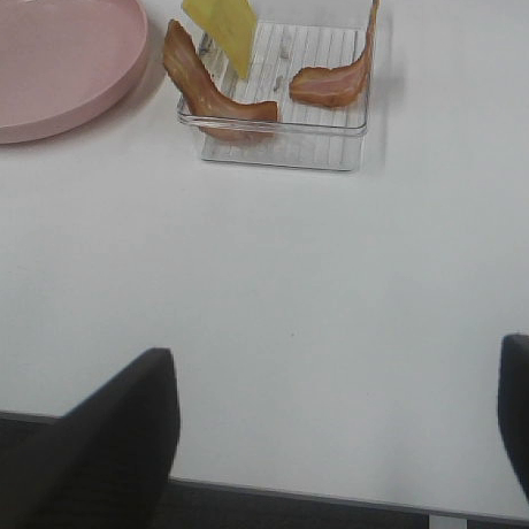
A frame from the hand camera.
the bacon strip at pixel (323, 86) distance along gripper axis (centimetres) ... 36.9
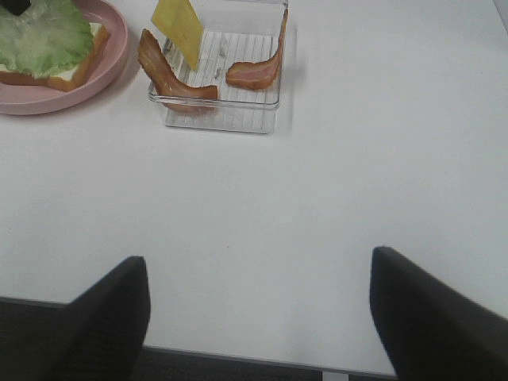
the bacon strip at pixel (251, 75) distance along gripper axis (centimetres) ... 36.9
